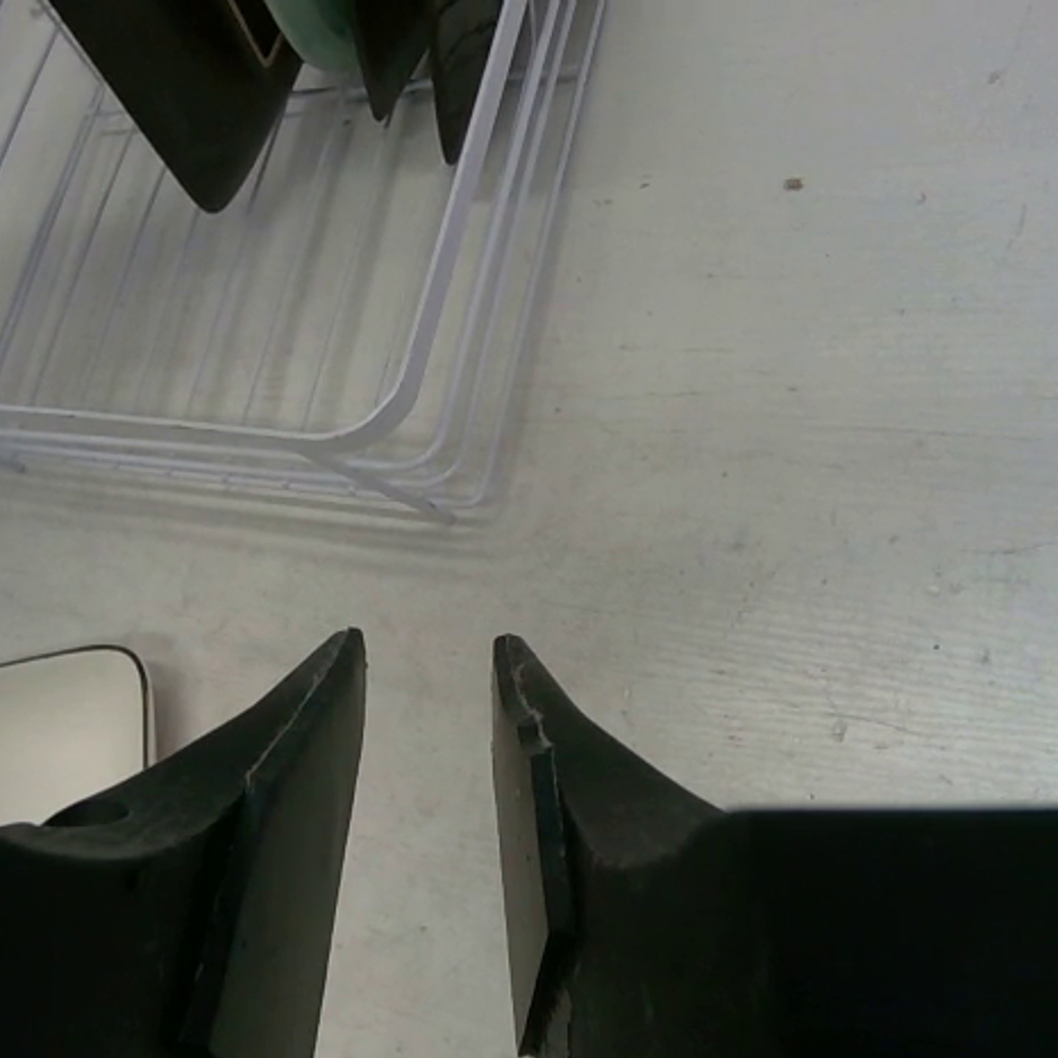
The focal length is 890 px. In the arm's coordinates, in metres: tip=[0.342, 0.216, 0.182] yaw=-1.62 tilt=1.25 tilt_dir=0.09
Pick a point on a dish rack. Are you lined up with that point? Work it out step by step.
Dish rack: at (318, 339)
Spot straight below the gripper: (633, 759)
Error right in the image ≈ -0.126 m
Error up in the image ≈ 0.181 m
Image right, in the arm's axes = (cos(yaw), sin(yaw)) = (cos(-1.62), sin(-1.62)) = (-0.049, -0.999)
Image up, in the arm's axes = (-sin(yaw), cos(yaw)) = (0.999, -0.049)
Move = error right * image right + error up * image up = -0.126 * (-0.049, -0.999) + 0.181 * (0.999, -0.049) = (0.187, 0.117) m
Target = tip + move = (0.342, 0.216) + (0.187, 0.117) = (0.529, 0.333) m
Length of the move = sqrt(0.187^2 + 0.117^2) = 0.221 m
Lined up (within 0.02 m)? 0.221 >= 0.02, so no
